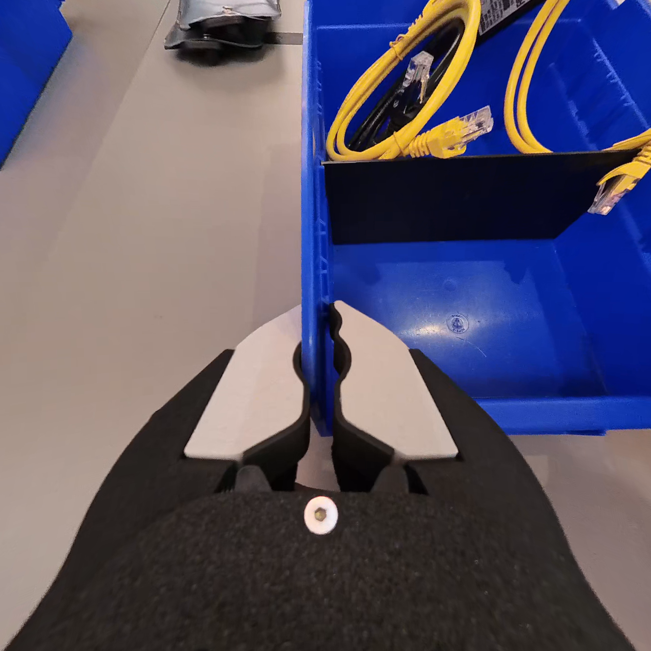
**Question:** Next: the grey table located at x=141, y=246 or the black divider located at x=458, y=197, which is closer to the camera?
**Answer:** black divider

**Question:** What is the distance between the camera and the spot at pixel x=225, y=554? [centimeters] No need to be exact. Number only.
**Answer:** 4

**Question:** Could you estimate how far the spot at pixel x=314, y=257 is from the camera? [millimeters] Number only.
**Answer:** 119

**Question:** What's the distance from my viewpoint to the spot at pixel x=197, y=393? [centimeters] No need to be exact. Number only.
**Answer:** 8

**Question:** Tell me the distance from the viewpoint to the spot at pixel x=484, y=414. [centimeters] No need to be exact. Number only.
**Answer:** 7

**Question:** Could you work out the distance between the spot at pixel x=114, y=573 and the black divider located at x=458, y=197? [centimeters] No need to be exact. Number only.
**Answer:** 22

